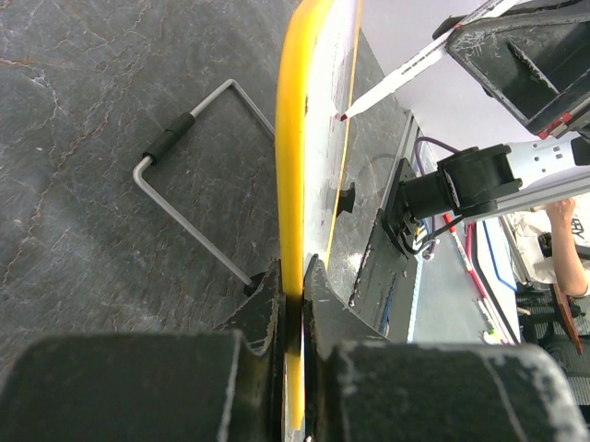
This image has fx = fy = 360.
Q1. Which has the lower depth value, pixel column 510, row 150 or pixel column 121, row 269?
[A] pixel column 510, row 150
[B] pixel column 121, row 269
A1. B

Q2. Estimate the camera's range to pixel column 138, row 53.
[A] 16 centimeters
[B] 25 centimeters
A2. B

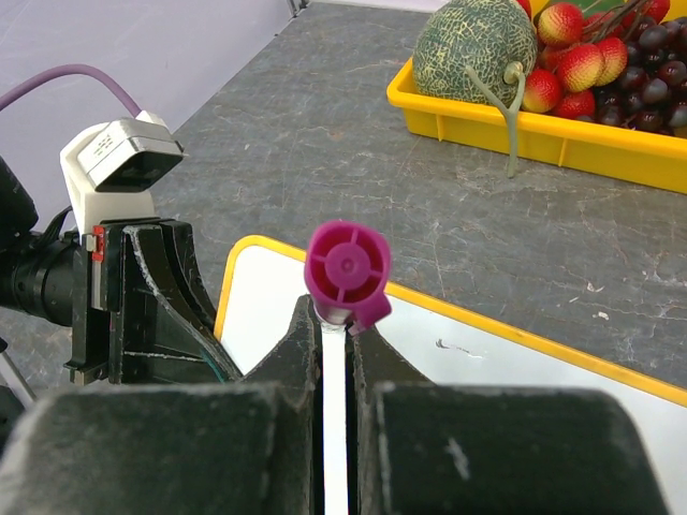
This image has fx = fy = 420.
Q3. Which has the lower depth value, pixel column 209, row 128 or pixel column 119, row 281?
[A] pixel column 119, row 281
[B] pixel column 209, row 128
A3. A

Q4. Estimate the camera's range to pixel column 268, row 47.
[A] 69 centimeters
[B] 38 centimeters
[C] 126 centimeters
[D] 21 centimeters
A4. A

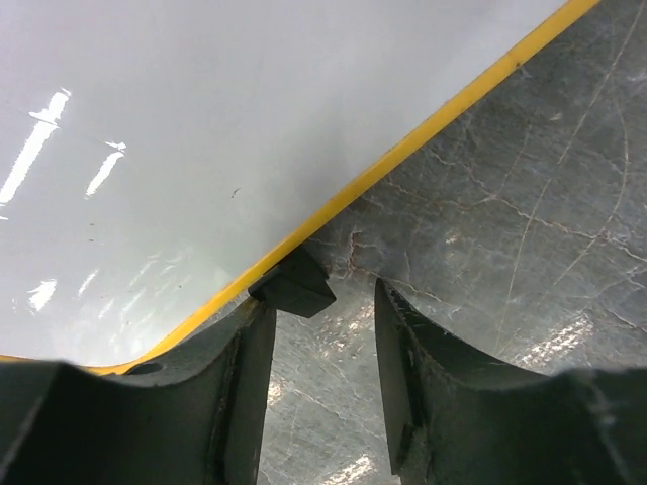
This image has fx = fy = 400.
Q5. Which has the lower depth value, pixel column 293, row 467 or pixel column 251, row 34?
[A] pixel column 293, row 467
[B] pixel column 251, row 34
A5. B

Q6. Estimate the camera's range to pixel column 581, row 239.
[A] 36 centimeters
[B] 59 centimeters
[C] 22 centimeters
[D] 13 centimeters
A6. D

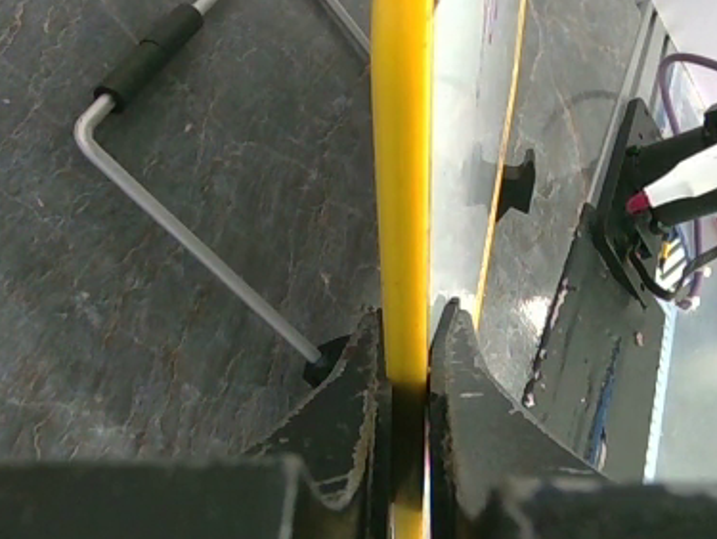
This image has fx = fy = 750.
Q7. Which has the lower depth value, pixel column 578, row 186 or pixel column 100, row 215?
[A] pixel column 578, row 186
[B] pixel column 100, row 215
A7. B

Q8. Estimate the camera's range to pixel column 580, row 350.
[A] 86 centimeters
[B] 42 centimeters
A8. B

